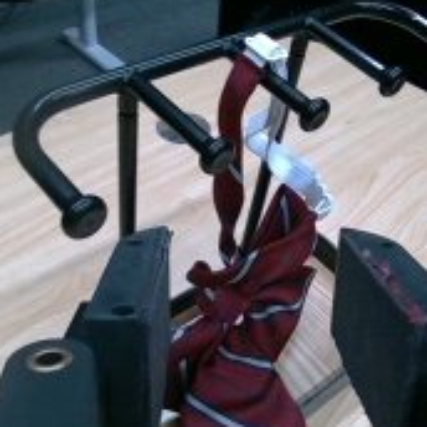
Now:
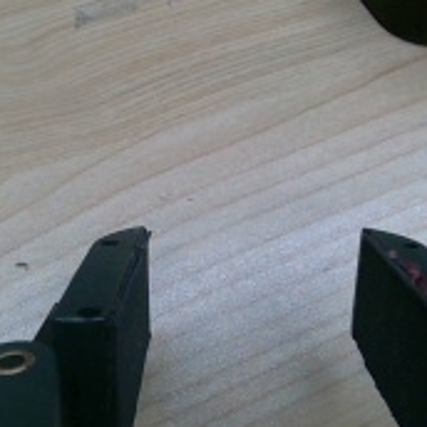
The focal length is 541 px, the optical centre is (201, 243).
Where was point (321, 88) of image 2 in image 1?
out of view
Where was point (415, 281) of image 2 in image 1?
on the gripper
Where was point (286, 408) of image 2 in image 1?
out of view
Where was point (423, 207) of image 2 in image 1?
out of view
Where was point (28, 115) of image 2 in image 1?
out of view
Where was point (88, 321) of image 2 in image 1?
on the gripper
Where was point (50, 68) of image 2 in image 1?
out of view
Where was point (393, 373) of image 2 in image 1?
on the gripper
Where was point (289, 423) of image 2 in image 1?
out of view
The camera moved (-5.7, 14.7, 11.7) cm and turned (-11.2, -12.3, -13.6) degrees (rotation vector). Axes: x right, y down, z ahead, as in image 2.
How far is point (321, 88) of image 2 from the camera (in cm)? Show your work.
In image 1: out of view, so can't triangulate
Depth by eye ≈ 15.8 cm
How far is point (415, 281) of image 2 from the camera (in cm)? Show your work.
In image 1: it moves with the camera, so can't triangulate
Depth by eye ≈ 8.0 cm
